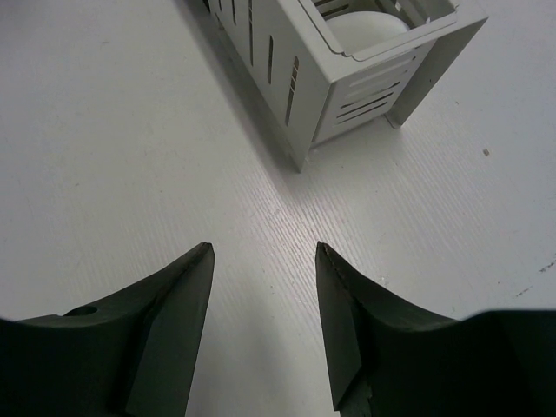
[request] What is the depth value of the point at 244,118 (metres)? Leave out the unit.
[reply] 0.311
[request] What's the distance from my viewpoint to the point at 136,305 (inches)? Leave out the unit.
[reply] 3.2
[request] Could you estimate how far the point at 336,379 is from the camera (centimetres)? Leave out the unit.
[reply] 10.2
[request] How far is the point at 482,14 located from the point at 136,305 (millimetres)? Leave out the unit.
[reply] 231
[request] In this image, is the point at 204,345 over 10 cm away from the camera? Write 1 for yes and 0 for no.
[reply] 1
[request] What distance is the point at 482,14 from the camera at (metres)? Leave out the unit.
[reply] 0.192
